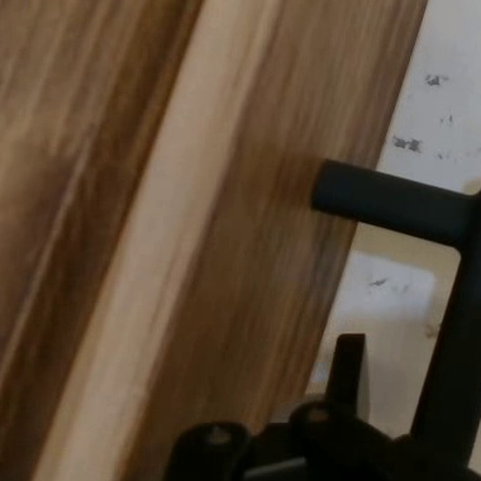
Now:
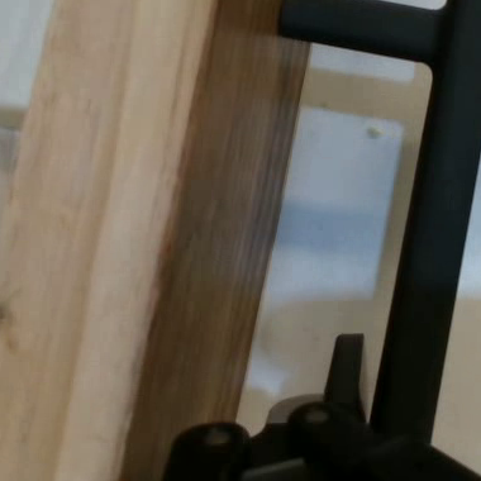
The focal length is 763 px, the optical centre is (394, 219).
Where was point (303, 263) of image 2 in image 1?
out of view
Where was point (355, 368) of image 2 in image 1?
on the gripper
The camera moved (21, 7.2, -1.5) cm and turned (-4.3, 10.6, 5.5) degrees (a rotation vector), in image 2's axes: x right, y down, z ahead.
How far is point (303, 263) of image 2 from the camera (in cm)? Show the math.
In image 1: out of view, so can't triangulate
Depth ≈ 24.8 cm
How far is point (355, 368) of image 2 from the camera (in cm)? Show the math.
In image 1: it moves with the camera, so can't triangulate
Depth ≈ 15.6 cm
